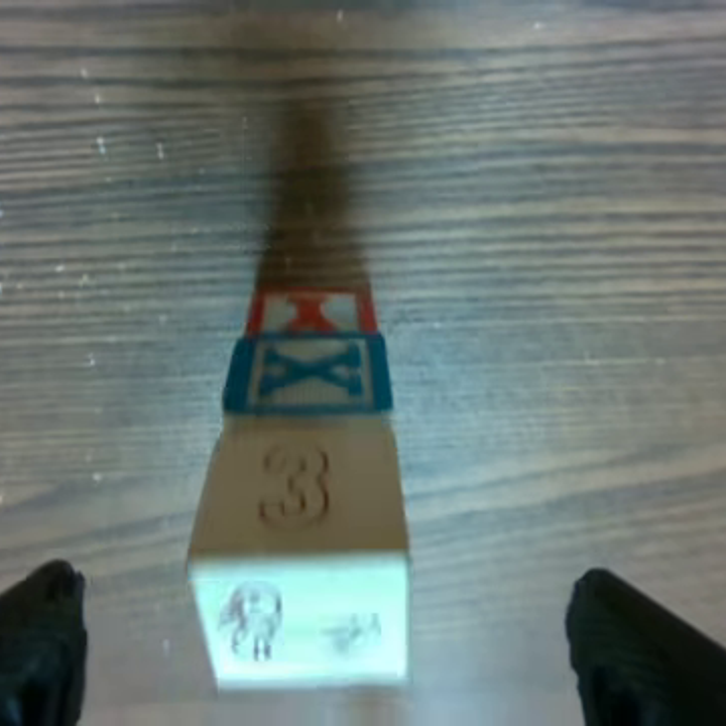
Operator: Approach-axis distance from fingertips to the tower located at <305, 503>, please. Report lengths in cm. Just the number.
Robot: 1.0
